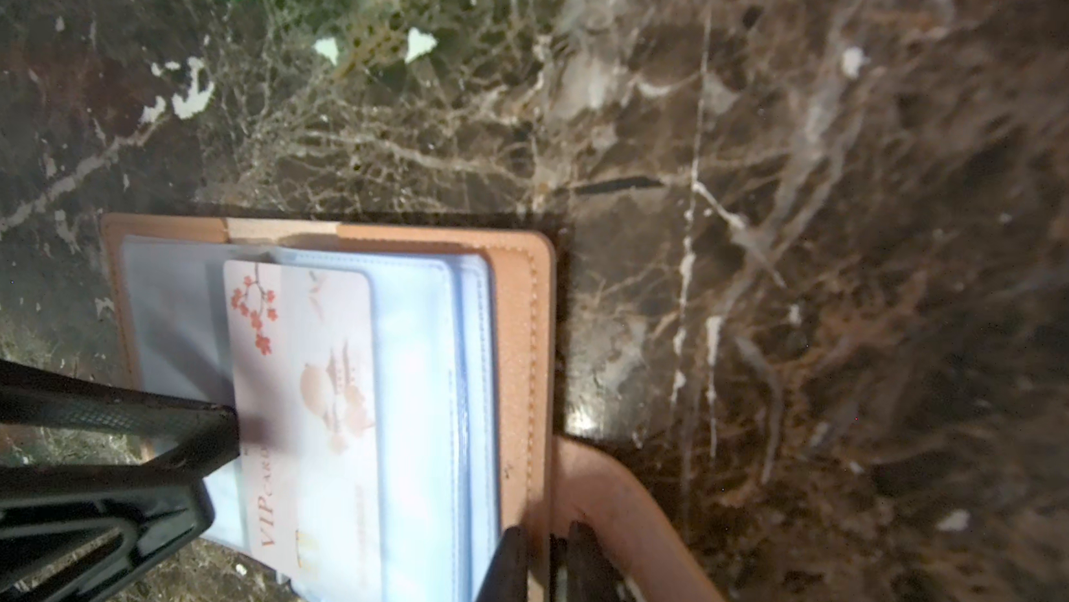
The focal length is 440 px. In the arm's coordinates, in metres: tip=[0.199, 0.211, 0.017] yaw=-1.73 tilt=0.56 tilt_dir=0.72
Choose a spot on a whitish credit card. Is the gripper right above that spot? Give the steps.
Whitish credit card: pixel (310, 368)
Going straight down, the gripper lands at: (540, 548)
Gap right in the picture ≈ -0.063 m
Gap up in the picture ≈ 0.031 m
Picture right, in the arm's axes = (cos(yaw), sin(yaw)) = (cos(-1.73), sin(-1.73)) = (-0.159, -0.987)
Picture up, in the arm's axes = (-sin(yaw), cos(yaw)) = (0.987, -0.159)
Move = gap right · picture right + gap up · picture up = -0.063 · (-0.159, -0.987) + 0.031 · (0.987, -0.159) = (0.041, 0.057) m
Target = tip + move = (0.199, 0.211) + (0.041, 0.057) = (0.240, 0.268) m
Length of the move = √(0.041² + 0.057²) = 0.070 m
Lined up (within 0.02 m)? 0.070 ≥ 0.02, so no
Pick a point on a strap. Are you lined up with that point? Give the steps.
Strap: pixel (626, 503)
Going straight down, the gripper lands at: (540, 548)
Gap right in the picture ≈ 0.018 m
Gap up in the picture ≈ 0.013 m
Picture right, in the arm's axes = (cos(yaw), sin(yaw)) = (cos(-1.73), sin(-1.73)) = (-0.159, -0.987)
Picture up, in the arm's axes = (-sin(yaw), cos(yaw)) = (0.987, -0.159)
Move = gap right · picture right + gap up · picture up = 0.018 · (-0.159, -0.987) + 0.013 · (0.987, -0.159) = (0.010, -0.020) m
Target = tip + move = (0.199, 0.211) + (0.010, -0.020) = (0.209, 0.191) m
Length of the move = √(0.010² + (-0.020)²) = 0.022 m
Lined up (within 0.02 m)? 0.022 ≥ 0.02, so no
